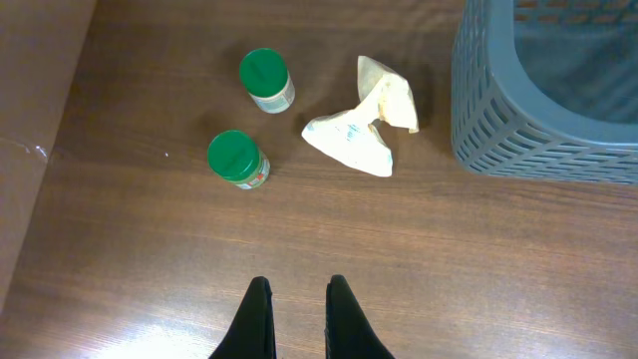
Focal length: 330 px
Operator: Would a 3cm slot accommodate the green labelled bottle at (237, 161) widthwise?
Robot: No.
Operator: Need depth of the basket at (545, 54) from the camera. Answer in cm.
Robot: 47.2cm.
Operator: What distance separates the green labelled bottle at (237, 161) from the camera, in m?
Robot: 0.428m.
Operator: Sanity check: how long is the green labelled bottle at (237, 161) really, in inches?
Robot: 3.7in.
